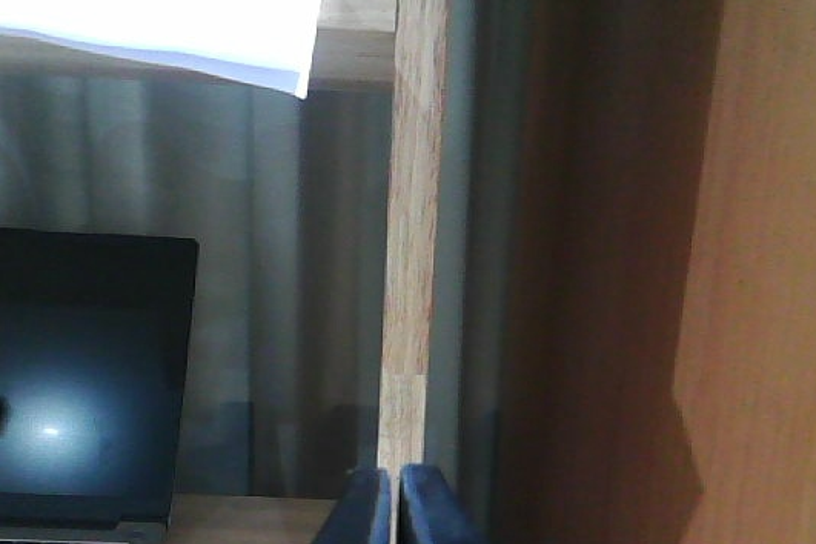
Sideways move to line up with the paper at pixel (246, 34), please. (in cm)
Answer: Should be 4.1 cm to the left.
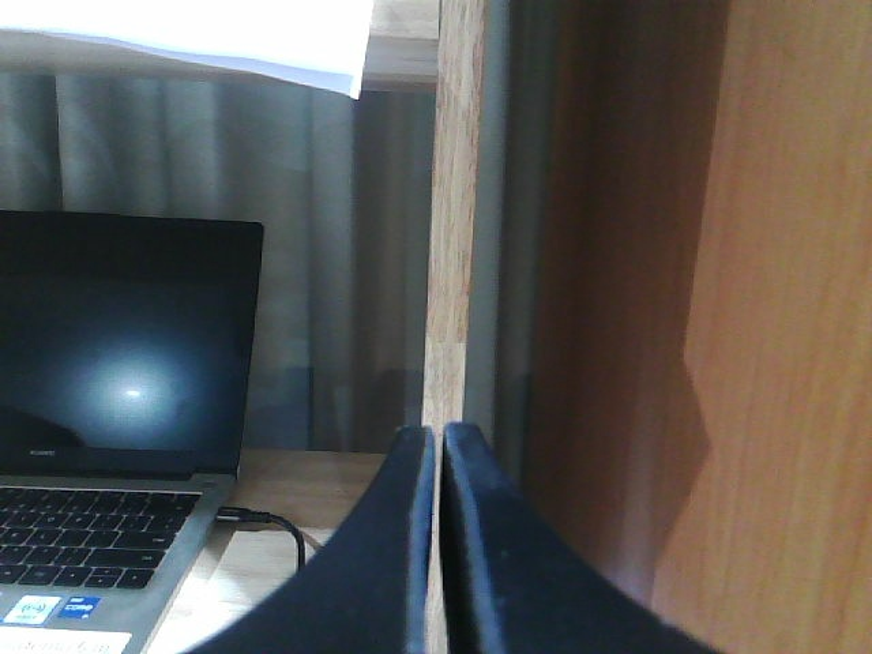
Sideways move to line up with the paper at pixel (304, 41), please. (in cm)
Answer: Should be 4.1 cm to the left.
